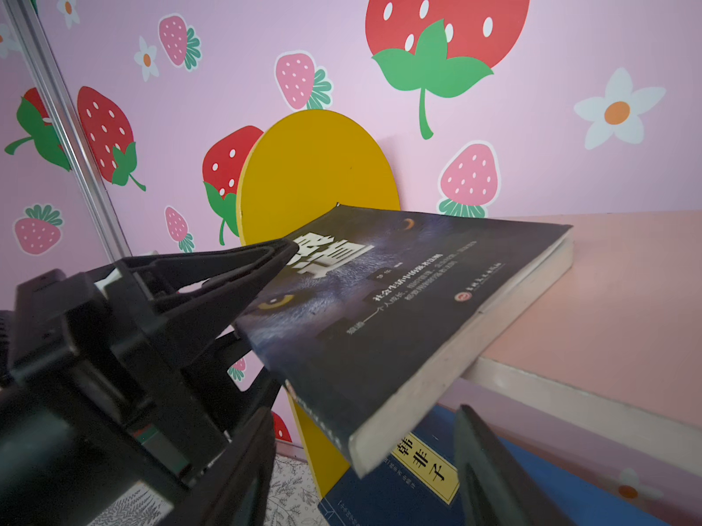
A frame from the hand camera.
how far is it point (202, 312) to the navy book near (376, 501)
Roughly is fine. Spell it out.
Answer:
Thirty centimetres.
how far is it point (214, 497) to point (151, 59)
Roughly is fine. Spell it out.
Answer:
Sixty-eight centimetres.
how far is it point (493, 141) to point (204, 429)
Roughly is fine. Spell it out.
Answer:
Thirty-five centimetres.
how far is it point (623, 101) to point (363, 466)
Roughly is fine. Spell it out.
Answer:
Thirty-six centimetres.
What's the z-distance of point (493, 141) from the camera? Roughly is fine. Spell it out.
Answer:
Thirty-two centimetres.
